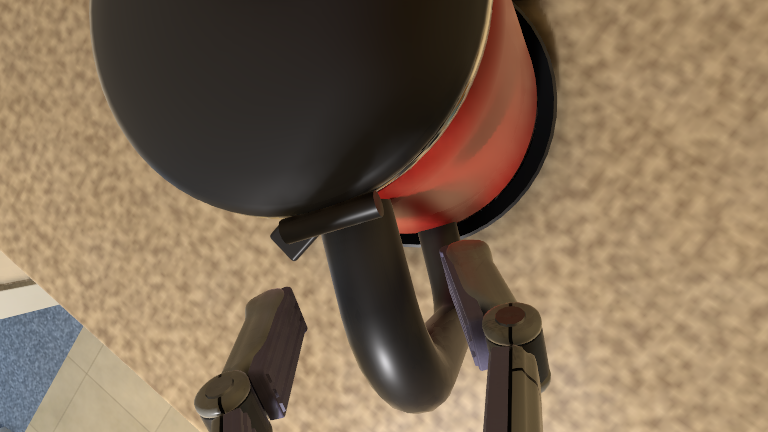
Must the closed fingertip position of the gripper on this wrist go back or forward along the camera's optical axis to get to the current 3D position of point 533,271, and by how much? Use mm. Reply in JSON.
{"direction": "forward", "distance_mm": 197}

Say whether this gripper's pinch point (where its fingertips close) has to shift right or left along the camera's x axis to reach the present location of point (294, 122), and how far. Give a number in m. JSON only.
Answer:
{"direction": "left", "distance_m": 0.020}

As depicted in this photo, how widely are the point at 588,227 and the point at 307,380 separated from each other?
234mm

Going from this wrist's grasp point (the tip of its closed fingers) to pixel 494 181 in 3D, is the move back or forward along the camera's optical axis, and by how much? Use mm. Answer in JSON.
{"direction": "forward", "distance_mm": 115}

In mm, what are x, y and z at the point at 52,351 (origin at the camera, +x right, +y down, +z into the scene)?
(-1104, 451, 1598)

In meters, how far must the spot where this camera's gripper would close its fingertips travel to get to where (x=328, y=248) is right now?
0.027

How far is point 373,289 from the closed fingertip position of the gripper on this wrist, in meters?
0.011

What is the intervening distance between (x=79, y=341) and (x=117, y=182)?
145.7 centimetres

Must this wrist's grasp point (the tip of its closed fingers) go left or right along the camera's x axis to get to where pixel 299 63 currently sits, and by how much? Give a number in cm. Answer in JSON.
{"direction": "left", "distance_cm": 1.8}

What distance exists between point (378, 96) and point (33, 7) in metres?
0.457

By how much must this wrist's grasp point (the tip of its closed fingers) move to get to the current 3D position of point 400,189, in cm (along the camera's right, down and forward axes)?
(0.8, -3.4, 1.6)

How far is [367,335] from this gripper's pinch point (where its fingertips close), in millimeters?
12

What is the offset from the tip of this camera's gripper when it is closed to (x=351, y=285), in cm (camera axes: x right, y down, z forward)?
(-0.6, -0.7, 1.1)

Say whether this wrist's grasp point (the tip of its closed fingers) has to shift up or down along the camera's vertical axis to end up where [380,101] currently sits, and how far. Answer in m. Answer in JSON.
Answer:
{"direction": "up", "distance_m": 0.055}

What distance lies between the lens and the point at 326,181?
0.125 m

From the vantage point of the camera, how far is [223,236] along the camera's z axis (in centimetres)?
38.3

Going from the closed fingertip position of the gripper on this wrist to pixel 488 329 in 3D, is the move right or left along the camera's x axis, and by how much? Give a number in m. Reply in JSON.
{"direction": "right", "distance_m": 0.024}

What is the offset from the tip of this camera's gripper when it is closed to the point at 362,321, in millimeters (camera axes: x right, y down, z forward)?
(-3, 3, 10)

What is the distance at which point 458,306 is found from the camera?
4.37 inches

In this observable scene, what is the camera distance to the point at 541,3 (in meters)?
0.314
